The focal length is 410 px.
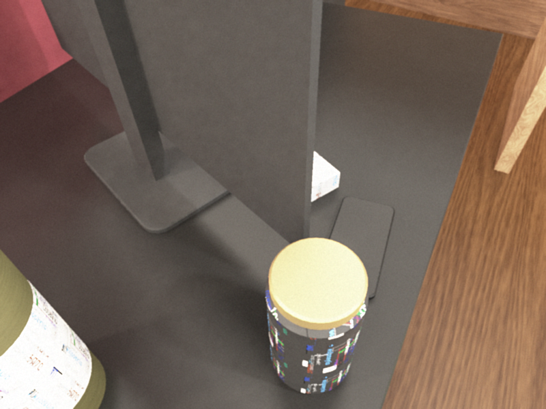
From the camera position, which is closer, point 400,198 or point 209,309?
point 209,309

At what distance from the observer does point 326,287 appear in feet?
0.990

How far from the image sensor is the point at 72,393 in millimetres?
345

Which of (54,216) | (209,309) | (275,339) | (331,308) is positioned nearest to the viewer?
(331,308)

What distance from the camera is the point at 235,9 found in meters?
0.281

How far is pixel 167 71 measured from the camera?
420mm

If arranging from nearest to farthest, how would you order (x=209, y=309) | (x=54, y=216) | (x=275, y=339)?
(x=275, y=339) → (x=209, y=309) → (x=54, y=216)

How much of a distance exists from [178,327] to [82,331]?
0.340 feet

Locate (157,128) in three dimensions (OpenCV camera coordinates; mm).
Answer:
(-150, -99, 536)

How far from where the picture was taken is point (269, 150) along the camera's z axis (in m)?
0.346

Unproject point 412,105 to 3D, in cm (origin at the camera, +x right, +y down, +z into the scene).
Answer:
(23.7, -16.9, 70.0)

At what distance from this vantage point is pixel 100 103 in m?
0.732

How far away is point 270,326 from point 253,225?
0.209 meters

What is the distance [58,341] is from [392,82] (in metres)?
0.662

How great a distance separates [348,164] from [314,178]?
85 millimetres

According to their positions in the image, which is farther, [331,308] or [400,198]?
[400,198]

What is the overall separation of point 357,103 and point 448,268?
0.884 meters

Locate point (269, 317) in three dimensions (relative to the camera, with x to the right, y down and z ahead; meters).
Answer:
(-0.002, 0.090, 0.326)

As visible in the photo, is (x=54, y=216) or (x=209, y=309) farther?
(x=54, y=216)

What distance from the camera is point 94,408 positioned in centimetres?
38.4

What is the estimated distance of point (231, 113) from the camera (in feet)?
1.191

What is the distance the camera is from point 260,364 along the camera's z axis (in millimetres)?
413

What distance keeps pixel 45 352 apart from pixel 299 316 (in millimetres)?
189
